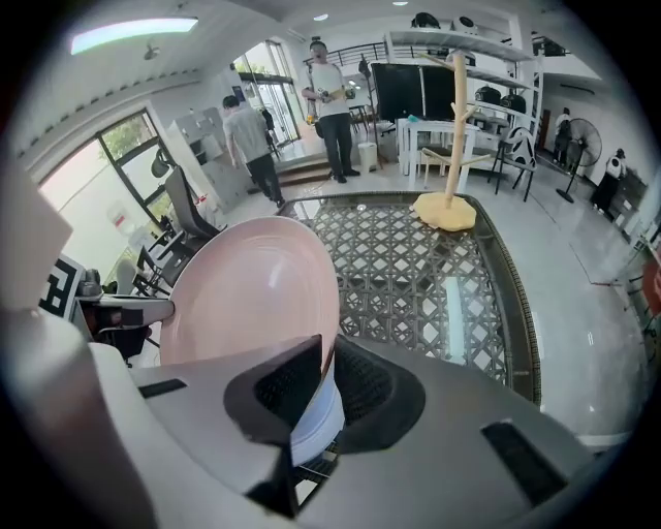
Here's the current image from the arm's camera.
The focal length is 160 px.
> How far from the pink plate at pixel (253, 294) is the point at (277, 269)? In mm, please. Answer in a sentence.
The straight-line distance between the point at (277, 269) and the pink plate at pixel (253, 294) is 42 millimetres.
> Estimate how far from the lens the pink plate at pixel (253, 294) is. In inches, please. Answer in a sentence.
The pink plate at pixel (253, 294) lies at roughly 6.6 inches from the camera.
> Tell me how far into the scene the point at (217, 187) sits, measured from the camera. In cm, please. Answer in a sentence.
From the lens, the point at (217, 187) is about 217.4 centimetres away.
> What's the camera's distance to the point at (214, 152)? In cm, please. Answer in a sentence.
The distance between the lens and the point at (214, 152) is 188.2 centimetres.
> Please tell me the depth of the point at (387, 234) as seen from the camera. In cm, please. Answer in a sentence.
In camera coordinates, the point at (387, 234) has a depth of 34.0 centimetres.
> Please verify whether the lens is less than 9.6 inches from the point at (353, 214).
no
